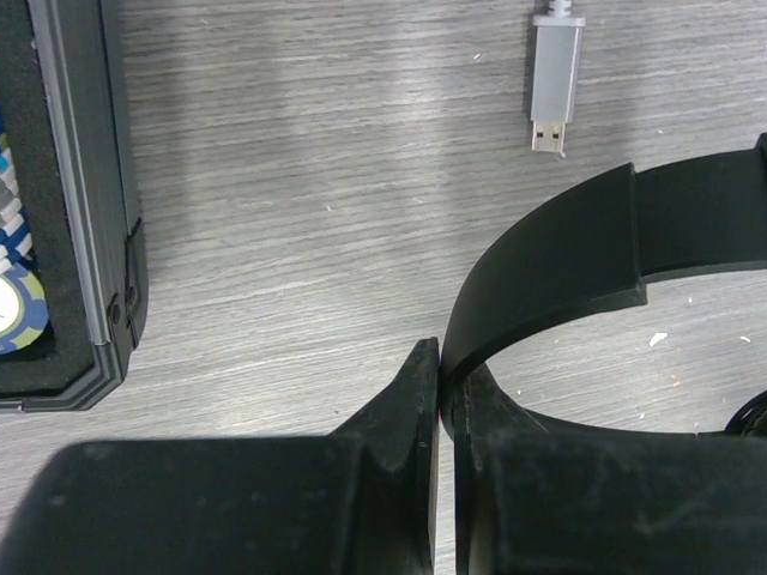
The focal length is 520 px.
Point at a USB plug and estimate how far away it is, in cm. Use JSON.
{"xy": [560, 24], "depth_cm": 17.4}
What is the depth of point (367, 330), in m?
0.234
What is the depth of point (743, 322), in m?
0.300
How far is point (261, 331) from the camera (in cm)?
22.0
